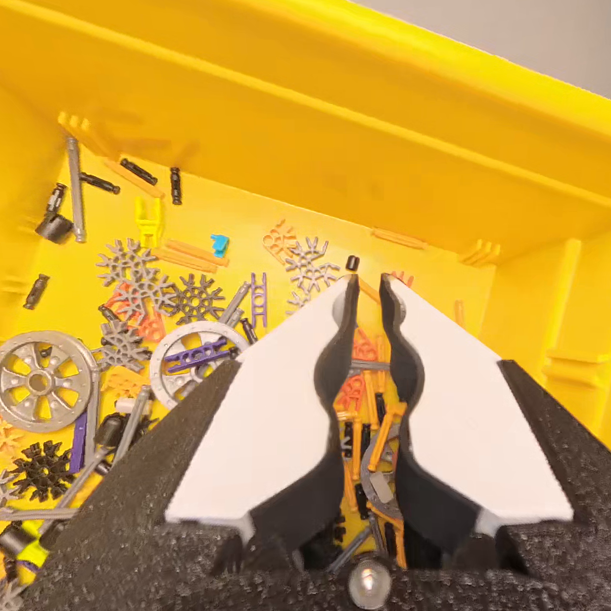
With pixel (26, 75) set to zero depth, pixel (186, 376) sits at 0.028 meters.
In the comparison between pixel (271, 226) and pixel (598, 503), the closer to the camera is pixel (598, 503).
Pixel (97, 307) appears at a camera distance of 0.180 meters.
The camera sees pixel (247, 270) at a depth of 0.178 meters.
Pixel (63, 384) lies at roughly 0.174 meters from the camera.
